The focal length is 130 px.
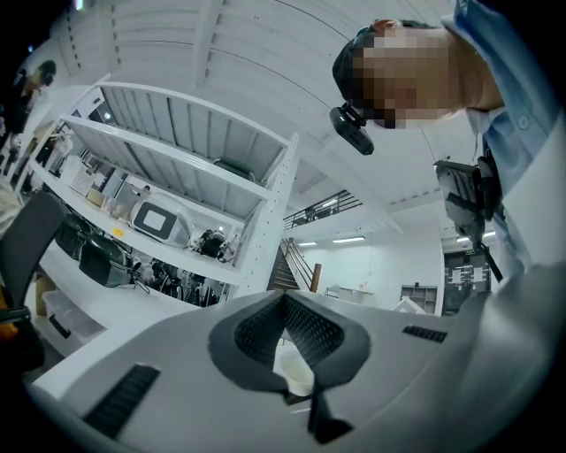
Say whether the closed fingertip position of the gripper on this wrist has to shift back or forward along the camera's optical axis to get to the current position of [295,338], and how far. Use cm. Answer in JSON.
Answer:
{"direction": "back", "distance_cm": 3.4}

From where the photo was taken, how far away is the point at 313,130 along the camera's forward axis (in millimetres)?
1533

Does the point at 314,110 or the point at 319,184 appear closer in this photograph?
the point at 314,110

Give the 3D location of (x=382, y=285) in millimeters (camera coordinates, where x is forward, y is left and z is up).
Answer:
(2865, -2608, -1555)

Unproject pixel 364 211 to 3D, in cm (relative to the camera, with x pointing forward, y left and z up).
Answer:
(289.4, -195.0, 34.7)

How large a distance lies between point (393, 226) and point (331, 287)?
268.5 centimetres

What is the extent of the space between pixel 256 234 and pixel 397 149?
2107mm

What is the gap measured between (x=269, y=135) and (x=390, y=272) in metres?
3.97

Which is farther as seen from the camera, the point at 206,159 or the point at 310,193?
the point at 310,193

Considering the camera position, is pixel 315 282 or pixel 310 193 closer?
pixel 315 282

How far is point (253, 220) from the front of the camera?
0.91 metres

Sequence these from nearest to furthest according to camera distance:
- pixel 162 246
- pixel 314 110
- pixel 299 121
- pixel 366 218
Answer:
pixel 162 246 → pixel 314 110 → pixel 299 121 → pixel 366 218

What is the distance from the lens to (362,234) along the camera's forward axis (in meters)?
3.92

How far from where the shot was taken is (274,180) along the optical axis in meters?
0.71

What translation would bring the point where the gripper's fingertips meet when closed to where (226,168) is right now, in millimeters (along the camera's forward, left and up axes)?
(648, 360, 415)

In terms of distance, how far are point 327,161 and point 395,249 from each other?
309.9 centimetres

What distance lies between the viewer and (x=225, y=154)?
1.00m

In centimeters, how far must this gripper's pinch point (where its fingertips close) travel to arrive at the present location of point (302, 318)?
3.4

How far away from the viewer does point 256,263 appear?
55.2cm

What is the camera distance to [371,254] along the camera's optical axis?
3492 mm

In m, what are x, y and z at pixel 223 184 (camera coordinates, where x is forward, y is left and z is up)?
(0.671, 0.326, 0.228)

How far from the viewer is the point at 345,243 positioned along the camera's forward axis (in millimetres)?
4441

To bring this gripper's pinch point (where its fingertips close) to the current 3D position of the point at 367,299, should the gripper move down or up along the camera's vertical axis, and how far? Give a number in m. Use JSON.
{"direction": "down", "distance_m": 1.861}

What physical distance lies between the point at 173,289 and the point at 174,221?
79.8cm

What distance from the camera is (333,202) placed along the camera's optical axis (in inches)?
173.35

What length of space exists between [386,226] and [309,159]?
10.106ft

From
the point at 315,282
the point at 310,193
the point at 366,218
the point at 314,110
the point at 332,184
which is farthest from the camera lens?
the point at 310,193
